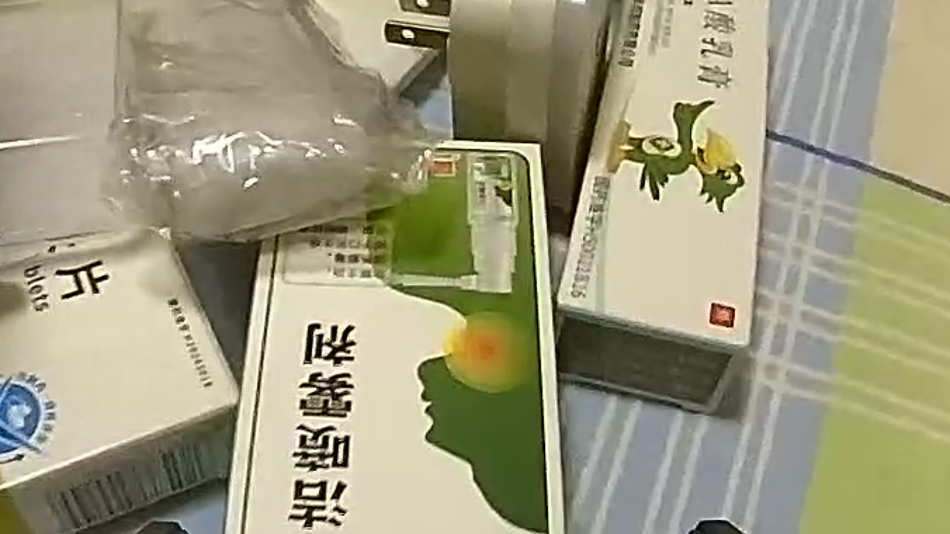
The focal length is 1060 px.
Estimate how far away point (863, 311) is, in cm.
22.9
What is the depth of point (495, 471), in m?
0.169
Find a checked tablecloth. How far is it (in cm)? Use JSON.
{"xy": [893, 328], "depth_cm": 22.6}
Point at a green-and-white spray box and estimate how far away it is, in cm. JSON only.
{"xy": [394, 423], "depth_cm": 17.4}
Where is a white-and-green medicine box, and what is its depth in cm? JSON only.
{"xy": [37, 389], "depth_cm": 18.0}
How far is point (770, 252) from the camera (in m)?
0.238
